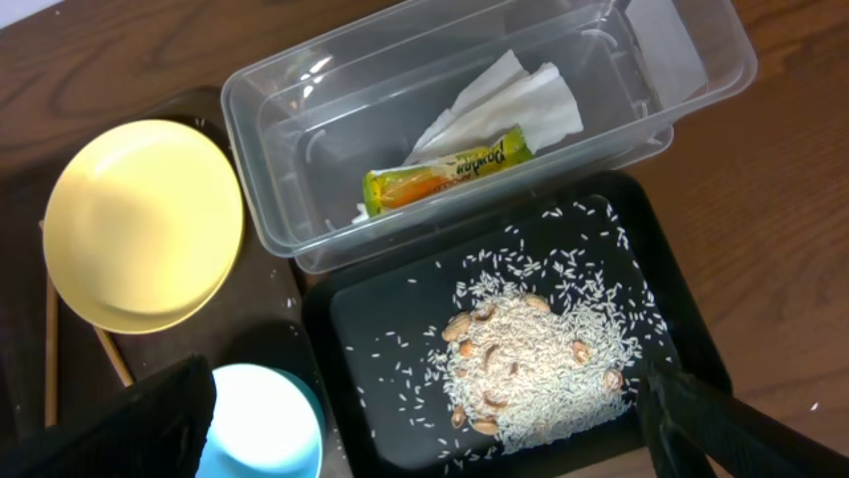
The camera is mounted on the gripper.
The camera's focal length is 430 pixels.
end effector to the black tray at (366,303) axial	9.0 inches
left or right from the gripper to the yellow plate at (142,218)	Left
the yellow plate depth	15.2 inches
the light blue bowl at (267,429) offset from the jaw tips along pointing direction	7.1 inches
the black tray at (366,303) left-right relation to gripper	Left
gripper-frame in-plane fingertip move to the light blue bowl	5.0 inches left, 8.6 inches down
